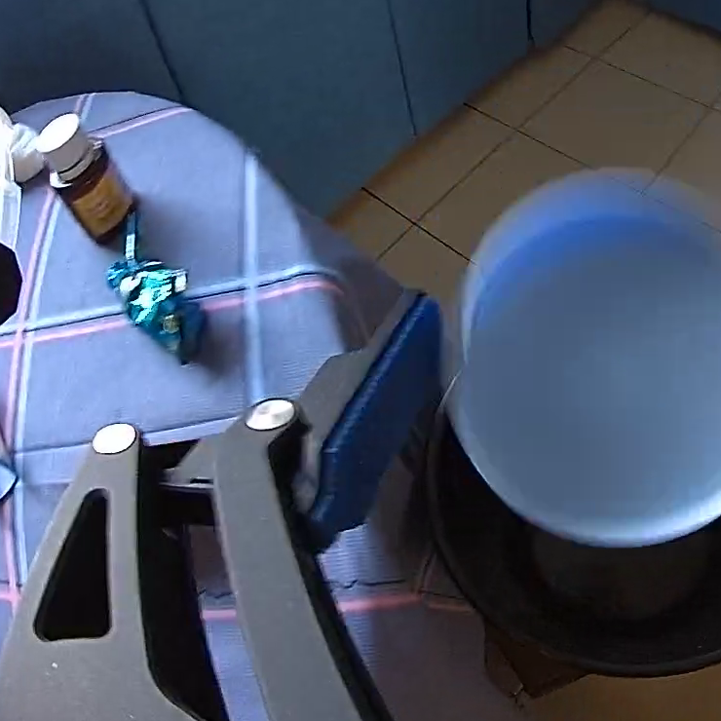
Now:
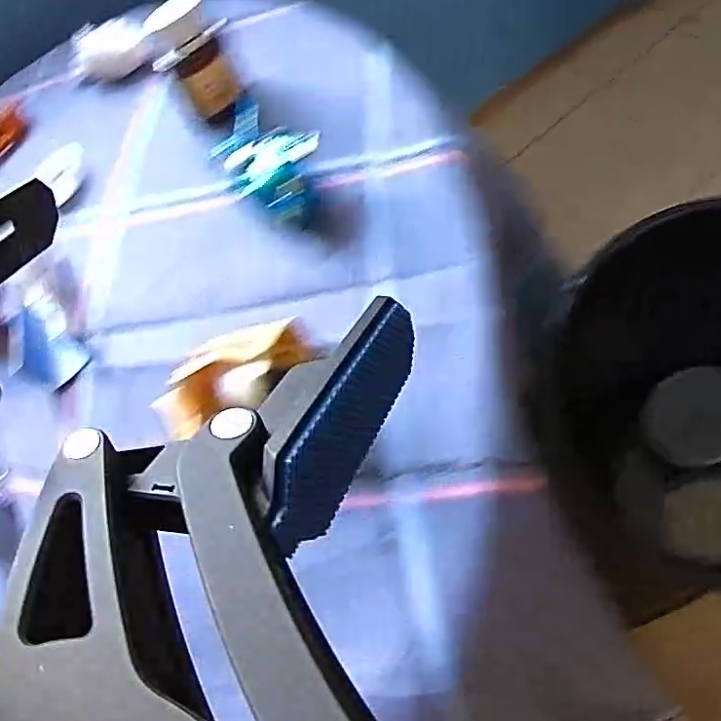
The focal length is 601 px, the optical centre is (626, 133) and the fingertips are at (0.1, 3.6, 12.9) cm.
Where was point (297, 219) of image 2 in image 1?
[178, 353]
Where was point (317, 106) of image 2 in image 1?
[198, 225]
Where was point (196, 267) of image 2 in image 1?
[102, 388]
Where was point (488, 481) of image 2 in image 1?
[361, 599]
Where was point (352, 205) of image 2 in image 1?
[232, 329]
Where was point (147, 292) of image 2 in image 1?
[62, 412]
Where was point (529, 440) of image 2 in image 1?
[400, 556]
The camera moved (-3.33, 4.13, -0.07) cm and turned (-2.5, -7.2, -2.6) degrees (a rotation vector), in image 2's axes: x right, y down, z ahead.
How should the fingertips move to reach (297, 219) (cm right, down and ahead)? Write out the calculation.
Match in image 1: (178, 353)
Lens distortion: too large to triangulate
Depth by eye: about 23.9 cm
Right of the camera: about -14.8 cm
Down from the camera: about 3.9 cm
Offset = (right, down, depth) - fingertips = (-14.8, 3.9, 23.9) - (0.1, 3.6, 12.9) = (-14.9, 0.3, 11.0) cm
Between the fingers? no
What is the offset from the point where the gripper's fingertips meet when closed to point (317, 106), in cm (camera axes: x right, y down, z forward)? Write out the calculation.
Match in image 1: (198, 225)
Lens distortion: too large to triangulate
Depth by eye: about 29.1 cm
Right of the camera: about -16.5 cm
Down from the camera: about -1.5 cm
Offset = (right, down, depth) - fingertips = (-16.5, -1.5, 29.1) - (0.1, 3.6, 12.9) = (-16.6, -5.1, 16.2) cm
Between the fingers? no
